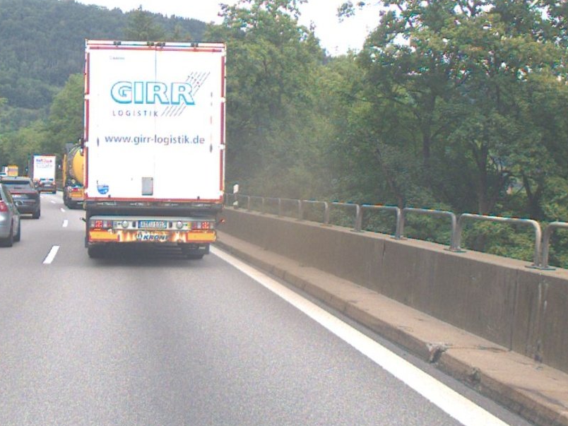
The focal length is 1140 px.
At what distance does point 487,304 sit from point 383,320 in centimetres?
146

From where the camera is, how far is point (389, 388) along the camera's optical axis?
871cm

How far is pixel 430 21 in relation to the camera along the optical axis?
30.9 meters

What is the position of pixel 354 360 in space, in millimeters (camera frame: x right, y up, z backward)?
(604, -1228, -10119)

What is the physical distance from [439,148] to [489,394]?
88.8 ft

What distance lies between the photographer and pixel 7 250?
24.6 m

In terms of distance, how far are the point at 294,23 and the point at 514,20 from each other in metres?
25.4

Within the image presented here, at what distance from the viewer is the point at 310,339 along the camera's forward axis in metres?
11.5

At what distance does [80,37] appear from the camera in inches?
767

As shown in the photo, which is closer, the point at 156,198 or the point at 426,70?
the point at 156,198

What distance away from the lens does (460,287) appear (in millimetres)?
12062

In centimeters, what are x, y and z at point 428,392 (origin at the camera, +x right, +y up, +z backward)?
(107, -128, -871)

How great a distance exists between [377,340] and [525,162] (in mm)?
18094

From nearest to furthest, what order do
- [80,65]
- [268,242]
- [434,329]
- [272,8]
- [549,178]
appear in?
[434,329]
[80,65]
[268,242]
[549,178]
[272,8]

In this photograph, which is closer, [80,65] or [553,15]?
[80,65]

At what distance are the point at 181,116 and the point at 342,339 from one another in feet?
29.8

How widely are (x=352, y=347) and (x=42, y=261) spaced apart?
11703mm

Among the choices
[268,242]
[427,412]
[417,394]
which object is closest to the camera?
[427,412]

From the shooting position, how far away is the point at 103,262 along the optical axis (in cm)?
2157

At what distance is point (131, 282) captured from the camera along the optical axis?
17129mm

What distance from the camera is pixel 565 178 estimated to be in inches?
1154

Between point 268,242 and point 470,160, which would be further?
point 470,160

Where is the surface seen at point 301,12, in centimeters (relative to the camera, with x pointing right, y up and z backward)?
(82, 911, -5453)
